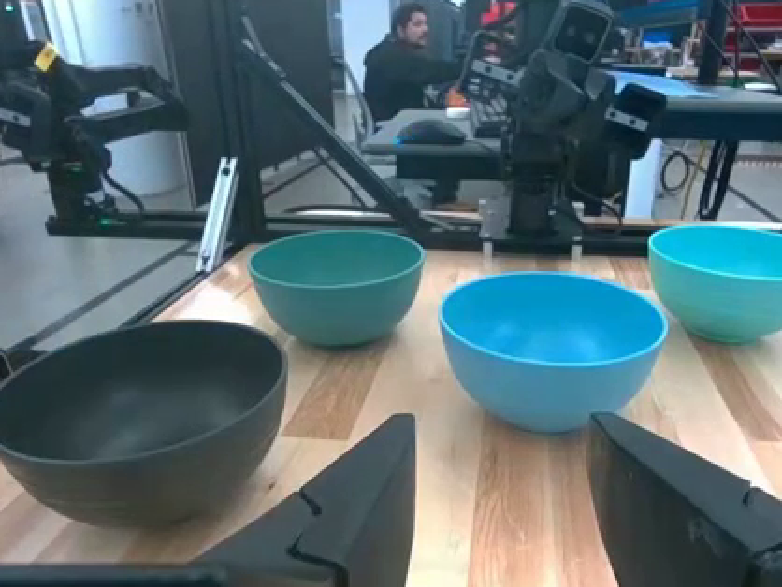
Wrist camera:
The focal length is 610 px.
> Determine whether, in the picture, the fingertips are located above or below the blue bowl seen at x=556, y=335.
The fingertips appear below the blue bowl seen at x=556, y=335 in the picture.
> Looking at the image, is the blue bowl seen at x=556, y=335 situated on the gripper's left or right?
My answer: right.
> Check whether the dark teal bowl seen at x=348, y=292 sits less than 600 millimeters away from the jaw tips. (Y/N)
Y.
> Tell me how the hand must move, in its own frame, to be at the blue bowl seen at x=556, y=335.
In the tool frame, the offset from the fingertips to the blue bowl seen at x=556, y=335 is 7.7 centimeters right, 11.6 centimeters down and 35.0 centimeters forward.
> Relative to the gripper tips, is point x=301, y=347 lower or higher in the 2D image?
Point x=301, y=347 is higher in the 2D image.
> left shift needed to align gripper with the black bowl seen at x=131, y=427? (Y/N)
Y.
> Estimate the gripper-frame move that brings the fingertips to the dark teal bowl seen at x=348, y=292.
You'd move 8.2 centimeters left, 7.8 centimeters down and 34.1 centimeters forward.
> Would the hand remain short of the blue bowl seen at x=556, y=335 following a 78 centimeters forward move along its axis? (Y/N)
N.
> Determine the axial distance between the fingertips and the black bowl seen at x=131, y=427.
Around 22.5 centimeters forward.
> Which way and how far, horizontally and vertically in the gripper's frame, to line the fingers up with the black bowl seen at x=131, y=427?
The alignment correction needed for the black bowl seen at x=131, y=427 in the gripper's frame is 20.0 centimeters left and 12.8 centimeters down.
